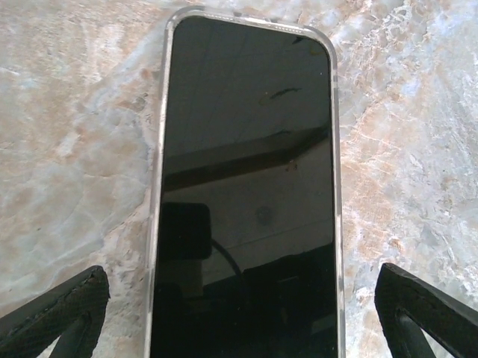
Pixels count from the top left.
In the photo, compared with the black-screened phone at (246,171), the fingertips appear lower.
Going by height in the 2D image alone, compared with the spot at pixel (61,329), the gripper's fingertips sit higher.
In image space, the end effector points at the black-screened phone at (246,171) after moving up.
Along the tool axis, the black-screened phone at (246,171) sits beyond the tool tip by 3cm.
